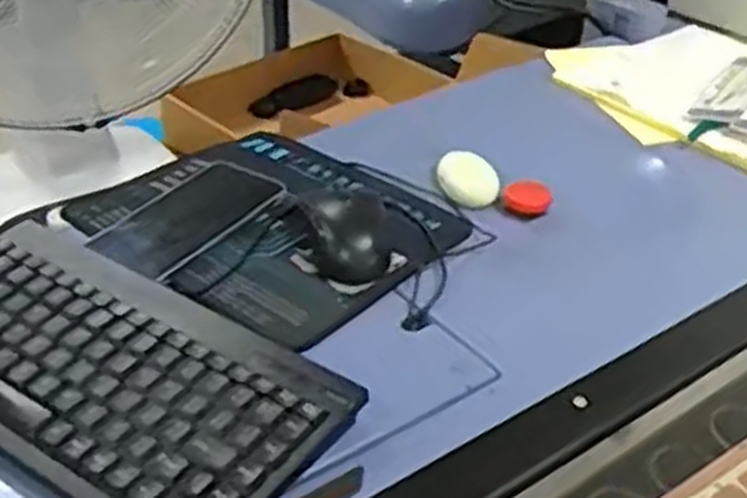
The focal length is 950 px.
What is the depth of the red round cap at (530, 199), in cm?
80.4
